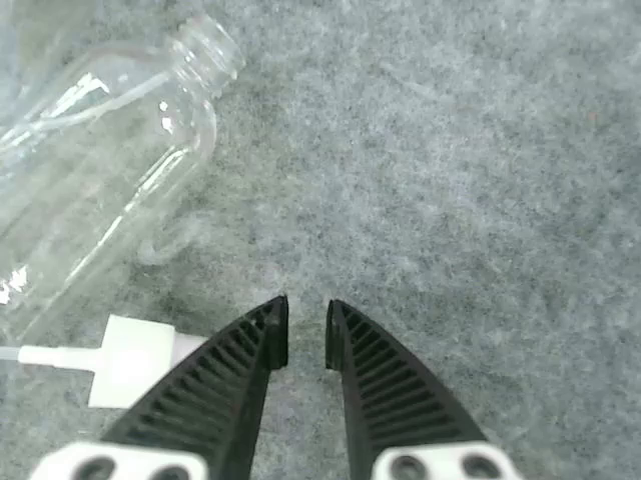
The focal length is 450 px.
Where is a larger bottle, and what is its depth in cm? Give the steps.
Location: (98, 157)
Opposite edges: (36, 102), (151, 221)
Apparent size = sqrt((151 - 36)^2 + (221 - 102)^2) = 165 px
Real size: about 5.7 cm
Depth = focal length * real size / apparent size = 450 * 5.7 / 165 = 15.5 cm
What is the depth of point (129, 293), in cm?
14.3
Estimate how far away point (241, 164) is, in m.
0.147
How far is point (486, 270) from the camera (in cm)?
14.0
